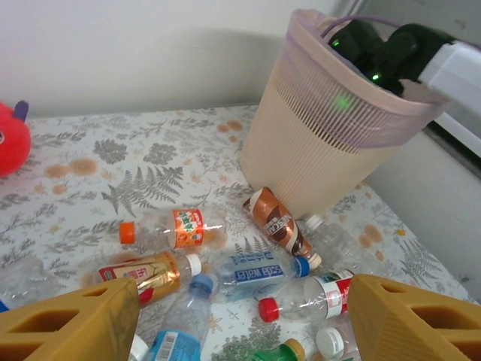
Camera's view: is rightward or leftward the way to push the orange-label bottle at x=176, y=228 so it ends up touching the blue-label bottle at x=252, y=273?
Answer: Rightward.
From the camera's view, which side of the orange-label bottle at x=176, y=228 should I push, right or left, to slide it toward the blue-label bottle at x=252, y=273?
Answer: Left.
